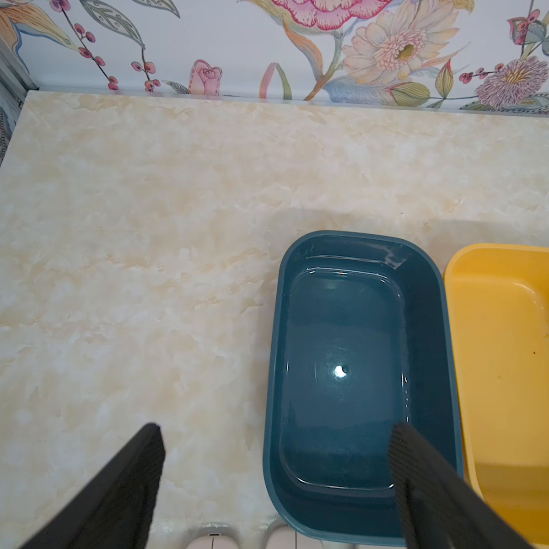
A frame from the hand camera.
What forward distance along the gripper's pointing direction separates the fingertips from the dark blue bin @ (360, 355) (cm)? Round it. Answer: 20 centimeters
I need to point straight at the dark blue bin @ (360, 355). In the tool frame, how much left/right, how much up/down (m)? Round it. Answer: 0.09 meters right, 0.14 meters down
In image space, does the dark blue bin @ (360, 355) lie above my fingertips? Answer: yes
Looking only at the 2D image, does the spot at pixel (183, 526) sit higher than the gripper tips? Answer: no
